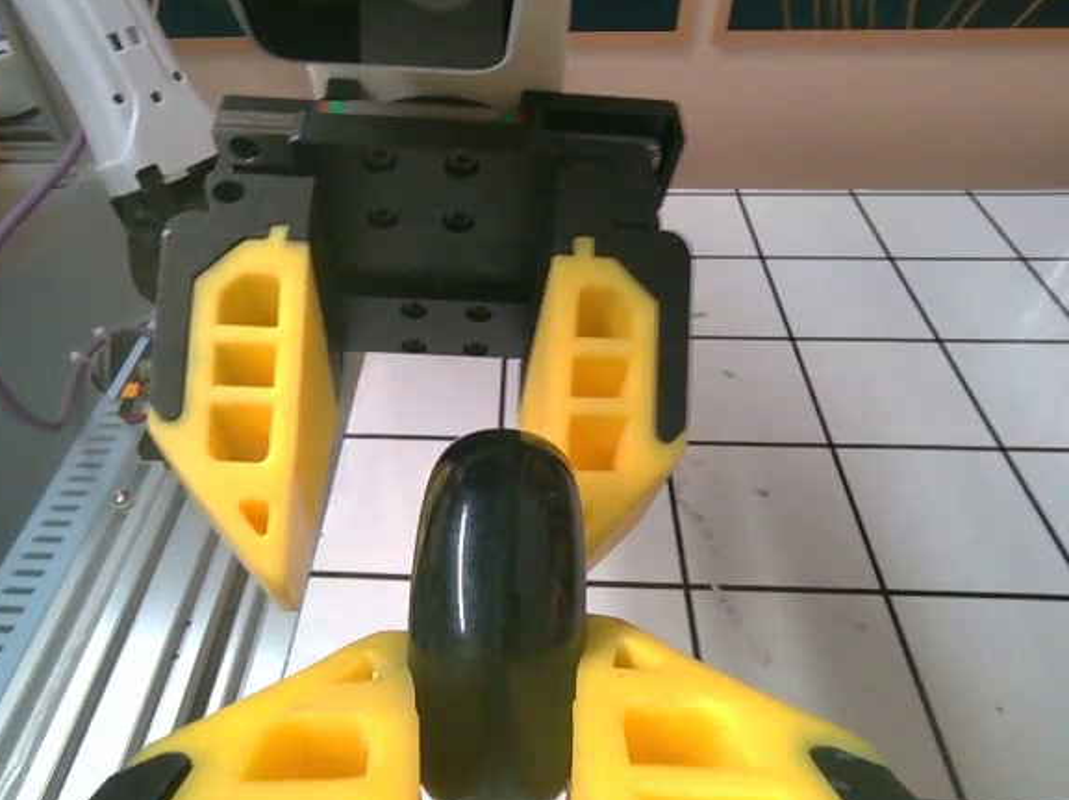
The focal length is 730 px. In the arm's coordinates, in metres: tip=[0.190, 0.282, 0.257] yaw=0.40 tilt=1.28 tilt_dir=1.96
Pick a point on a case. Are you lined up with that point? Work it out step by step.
Case: at (497, 619)
Going straight down, the gripper lands at: (491, 673)
Gap right in the image ~ 0.000 m
Gap up in the image ~ -0.004 m
Image right, in the arm's axes = (cos(yaw), sin(yaw)) = (cos(0.40), sin(0.40)) = (0.921, 0.389)
Image up, in the arm's axes = (-sin(yaw), cos(yaw)) = (-0.389, 0.921)
Move = gap right * image right + gap up * image up = 0.000 * (0.921, 0.389) + (-0.004) * (-0.389, 0.921) = (0.002, -0.004) m
Target = tip + move = (0.190, 0.282) + (0.002, -0.004) = (0.192, 0.278) m
Distance to move = sqrt(0.002**2 + (-0.004)**2) = 0.004 m
Lined up (within 0.02 m)? 0.004 < 0.02, so yes
